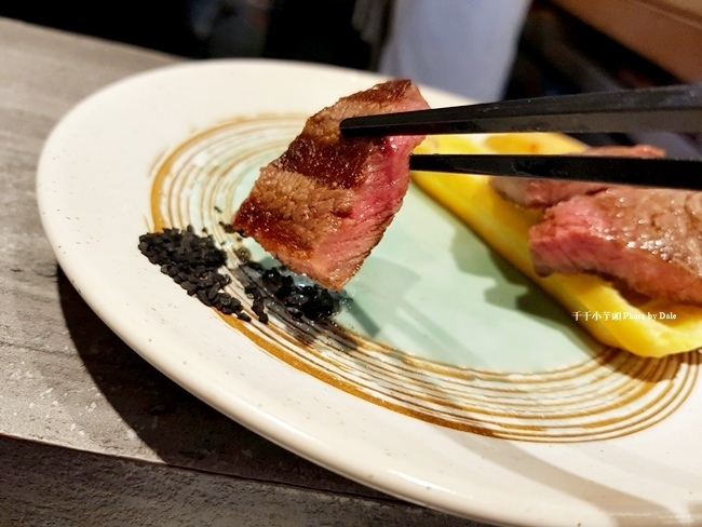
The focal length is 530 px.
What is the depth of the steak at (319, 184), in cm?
16.9
